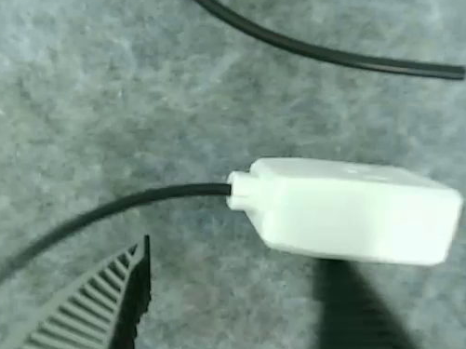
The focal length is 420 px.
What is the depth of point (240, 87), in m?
0.121
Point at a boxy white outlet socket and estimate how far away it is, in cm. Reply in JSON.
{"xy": [352, 209], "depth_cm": 10.1}
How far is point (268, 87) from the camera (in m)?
0.122
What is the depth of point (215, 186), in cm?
12.4
